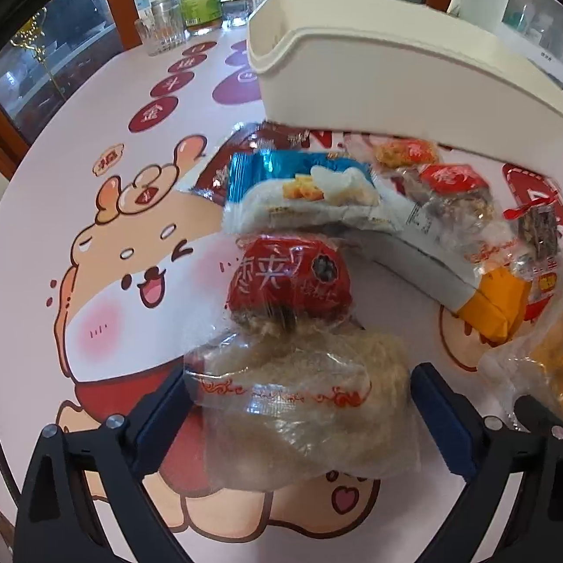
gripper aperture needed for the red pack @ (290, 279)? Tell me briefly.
Measured across, the red pack @ (290, 279) comes to 1.7 inches.
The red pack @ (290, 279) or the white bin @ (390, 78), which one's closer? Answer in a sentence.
Of the white bin @ (390, 78) and the red pack @ (290, 279), the shallower in depth is the red pack.
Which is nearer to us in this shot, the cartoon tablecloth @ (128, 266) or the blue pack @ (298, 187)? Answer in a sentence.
Weighing the cartoon tablecloth @ (128, 266) against the blue pack @ (298, 187) for camera distance, the nearer is the blue pack.
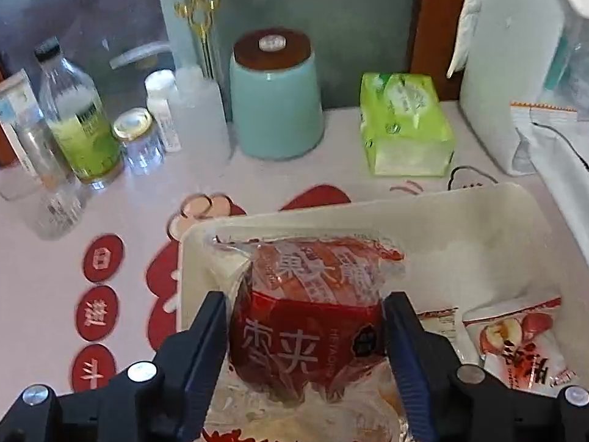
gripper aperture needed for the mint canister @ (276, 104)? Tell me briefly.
Measured across, the mint canister @ (276, 104) comes to 3.9 inches.
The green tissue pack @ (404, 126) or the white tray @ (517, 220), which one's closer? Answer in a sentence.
Of the white tray @ (517, 220) and the green tissue pack @ (404, 126), the shallower in depth is the white tray.
